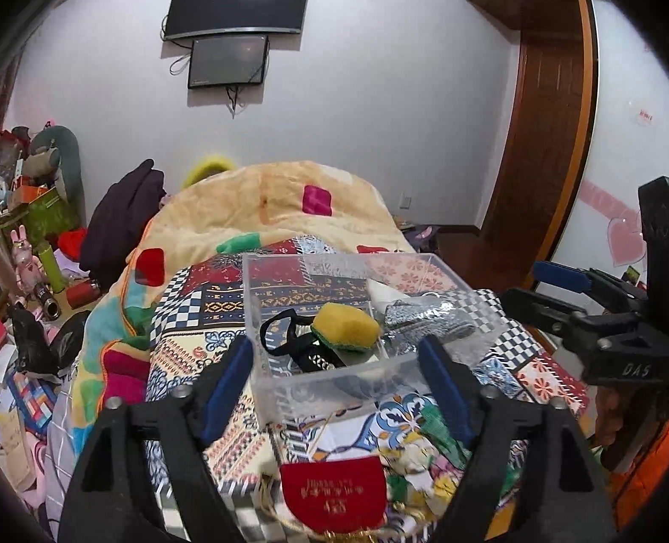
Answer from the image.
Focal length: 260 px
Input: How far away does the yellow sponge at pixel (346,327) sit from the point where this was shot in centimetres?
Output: 20.5
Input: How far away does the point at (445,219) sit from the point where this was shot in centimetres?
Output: 203.5
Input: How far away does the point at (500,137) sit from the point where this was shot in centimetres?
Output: 167.3
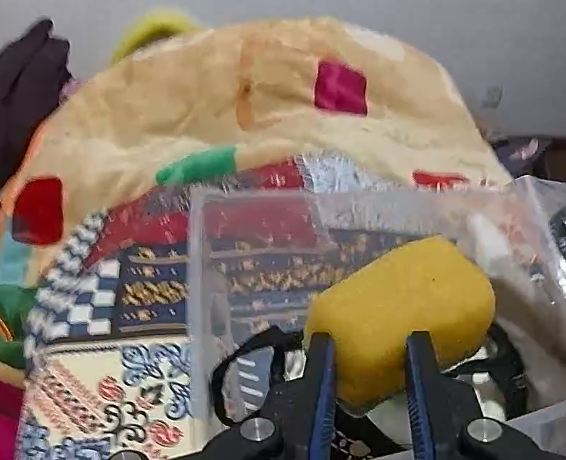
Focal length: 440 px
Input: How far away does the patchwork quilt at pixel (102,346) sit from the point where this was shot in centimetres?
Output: 23.6
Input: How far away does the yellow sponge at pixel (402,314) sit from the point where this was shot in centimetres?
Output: 11.8
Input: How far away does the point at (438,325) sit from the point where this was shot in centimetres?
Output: 11.9
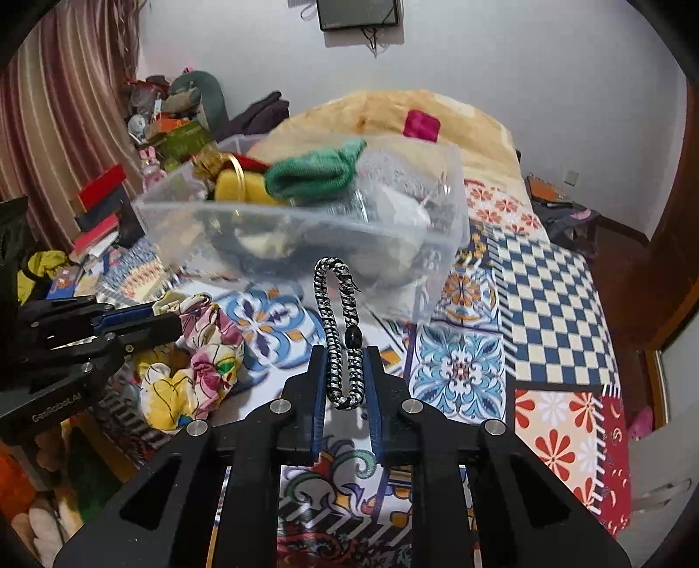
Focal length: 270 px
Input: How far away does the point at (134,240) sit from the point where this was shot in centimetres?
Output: 60.3
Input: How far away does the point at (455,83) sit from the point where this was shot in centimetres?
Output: 97.7
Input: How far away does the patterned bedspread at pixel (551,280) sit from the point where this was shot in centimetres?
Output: 19.5
